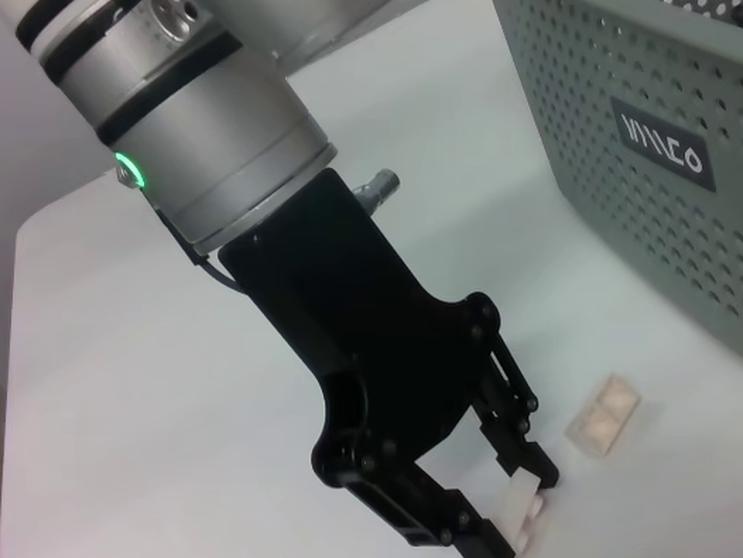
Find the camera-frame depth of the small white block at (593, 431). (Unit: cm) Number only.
34.2
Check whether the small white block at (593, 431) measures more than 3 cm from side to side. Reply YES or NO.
NO.
